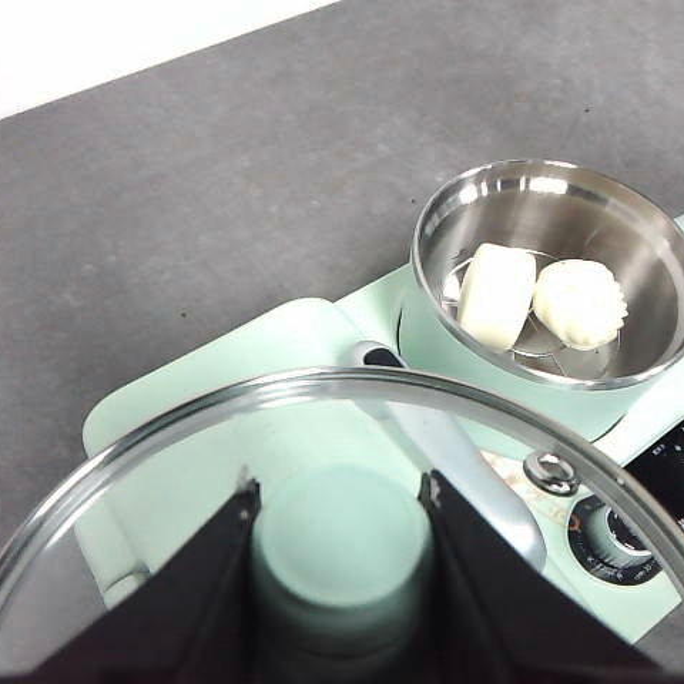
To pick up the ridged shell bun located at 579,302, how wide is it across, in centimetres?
6 centimetres.
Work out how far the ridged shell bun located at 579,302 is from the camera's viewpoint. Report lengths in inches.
14 inches.
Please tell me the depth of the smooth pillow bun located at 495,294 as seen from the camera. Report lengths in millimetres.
365 millimetres.
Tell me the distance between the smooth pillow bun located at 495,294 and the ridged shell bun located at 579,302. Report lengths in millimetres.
47 millimetres.
